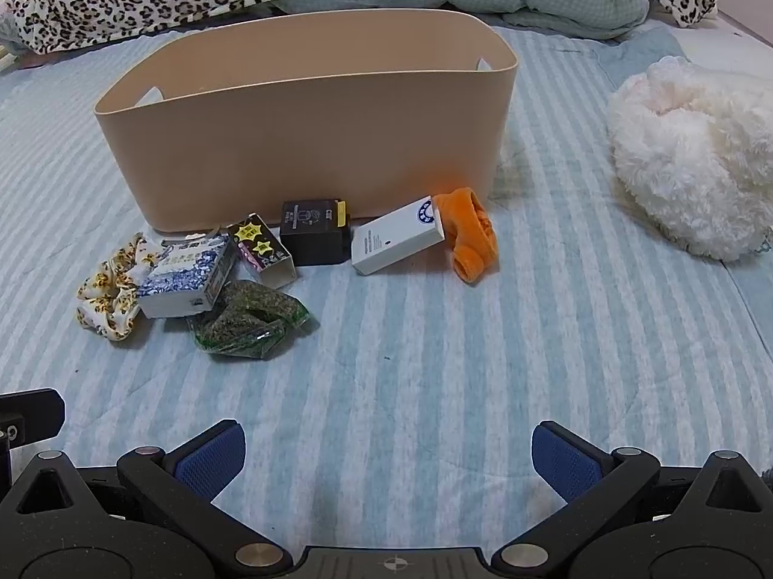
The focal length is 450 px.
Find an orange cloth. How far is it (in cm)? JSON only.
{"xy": [472, 235], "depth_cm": 28.2}
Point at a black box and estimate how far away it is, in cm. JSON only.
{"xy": [315, 233], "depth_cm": 28.1}
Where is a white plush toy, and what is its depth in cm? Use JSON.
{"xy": [698, 163], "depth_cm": 27.5}
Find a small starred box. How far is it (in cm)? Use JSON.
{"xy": [265, 248], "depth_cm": 27.9}
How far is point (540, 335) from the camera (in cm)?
27.8
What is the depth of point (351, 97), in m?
0.23
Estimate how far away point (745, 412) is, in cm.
23.9
